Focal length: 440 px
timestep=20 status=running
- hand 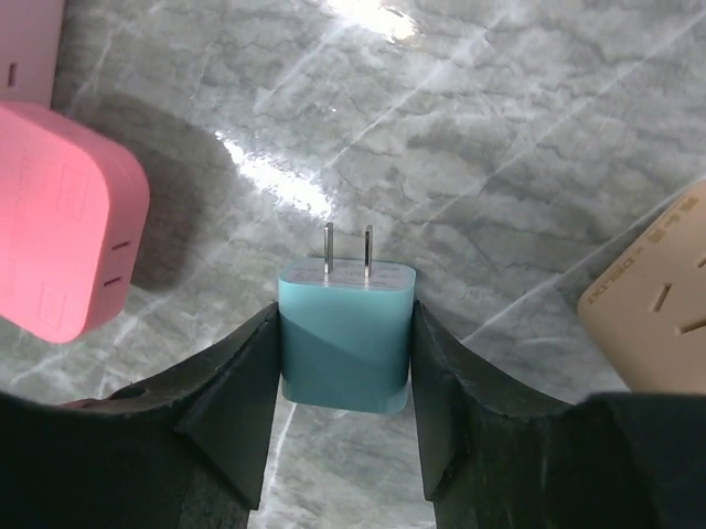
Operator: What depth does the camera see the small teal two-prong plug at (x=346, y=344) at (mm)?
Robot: About 129 mm.
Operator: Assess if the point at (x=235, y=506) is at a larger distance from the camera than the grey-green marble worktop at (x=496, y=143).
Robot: no
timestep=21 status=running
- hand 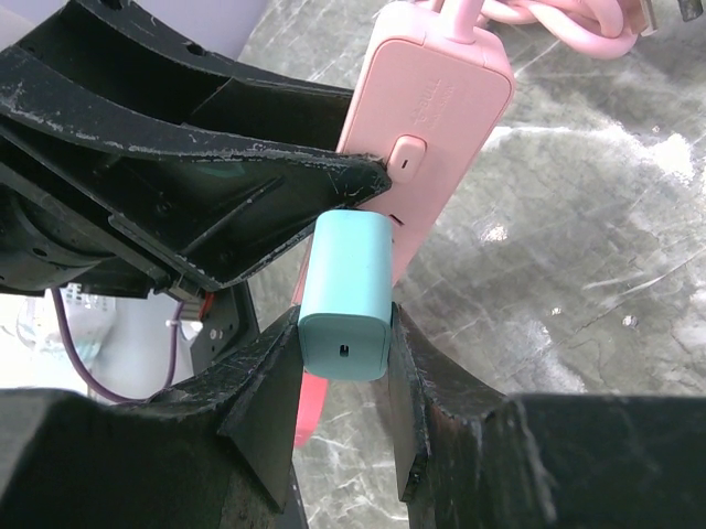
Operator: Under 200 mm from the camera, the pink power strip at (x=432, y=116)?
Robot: yes
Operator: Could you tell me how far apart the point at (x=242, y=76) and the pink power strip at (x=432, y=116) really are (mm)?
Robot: I get 76 mm.
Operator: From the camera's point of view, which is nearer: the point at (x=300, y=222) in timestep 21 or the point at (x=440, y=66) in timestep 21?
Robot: Should be the point at (x=440, y=66) in timestep 21.
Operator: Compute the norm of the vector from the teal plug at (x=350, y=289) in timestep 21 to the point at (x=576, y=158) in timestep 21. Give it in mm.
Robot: I'd say 150 mm.
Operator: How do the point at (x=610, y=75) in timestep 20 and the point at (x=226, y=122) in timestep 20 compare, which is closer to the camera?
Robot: The closer one is the point at (x=610, y=75) in timestep 20.
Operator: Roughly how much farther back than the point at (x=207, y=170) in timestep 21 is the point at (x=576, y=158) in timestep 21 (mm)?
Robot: The point at (x=576, y=158) in timestep 21 is farther by 63 mm.
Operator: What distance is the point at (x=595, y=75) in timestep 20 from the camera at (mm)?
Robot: That's 123 mm.
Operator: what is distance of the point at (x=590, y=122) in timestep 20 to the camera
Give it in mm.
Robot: Looks like 127 mm.
